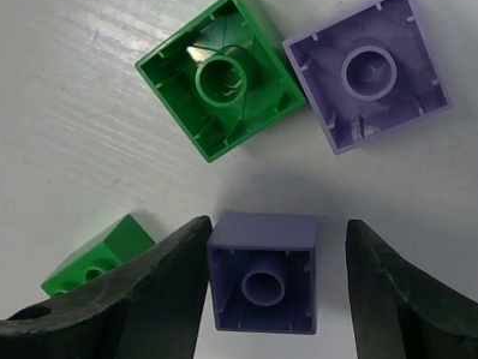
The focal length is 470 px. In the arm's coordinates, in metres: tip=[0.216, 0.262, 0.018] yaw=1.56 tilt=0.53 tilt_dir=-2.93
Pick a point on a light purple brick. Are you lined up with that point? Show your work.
Light purple brick: at (264, 273)
Going straight down, the gripper lands at: (277, 230)
Offset right in the picture ~ -0.003 m
Offset up in the picture ~ -0.012 m
Picture right, in the arm's axes = (cos(yaw), sin(yaw)) = (cos(1.56), sin(1.56)) = (0.011, 1.000)
Picture up, in the arm's axes = (-sin(yaw), cos(yaw)) = (-1.000, 0.011)
Move = offset right * picture right + offset up * picture up = -0.003 * (0.011, 1.000) + (-0.012) * (-1.000, 0.011) = (0.012, -0.003) m
Goal = tip + move = (0.216, 0.262) + (0.012, -0.003) = (0.228, 0.259) m
Length of the move = sqrt(0.012**2 + (-0.003)**2) = 0.012 m
Lined up (within 0.02 m)? 0.012 < 0.02, so yes
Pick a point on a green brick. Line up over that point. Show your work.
Green brick: at (222, 75)
Going straight down, the gripper lands at: (277, 230)
Offset right in the picture ~ -0.014 m
Offset up in the picture ~ 0.049 m
Picture right, in the arm's axes = (cos(yaw), sin(yaw)) = (cos(1.56), sin(1.56)) = (0.011, 1.000)
Picture up, in the arm's axes = (-sin(yaw), cos(yaw)) = (-1.000, 0.011)
Move = offset right * picture right + offset up * picture up = -0.014 * (0.011, 1.000) + 0.049 * (-1.000, 0.011) = (-0.049, -0.013) m
Goal = tip + move = (0.216, 0.262) + (-0.049, -0.013) = (0.167, 0.249) m
Length of the move = sqrt((-0.049)**2 + (-0.013)**2) = 0.051 m
Already lined up (within 0.02 m)? 0.051 >= 0.02, so no
